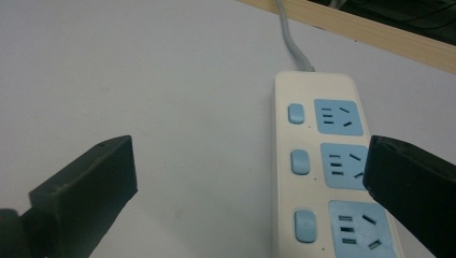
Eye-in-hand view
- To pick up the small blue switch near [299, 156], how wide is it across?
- 1.3 cm.
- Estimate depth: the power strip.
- 14.0 cm.
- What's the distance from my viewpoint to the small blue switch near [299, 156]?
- 16.5 cm.
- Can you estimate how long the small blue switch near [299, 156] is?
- 1.8 cm.
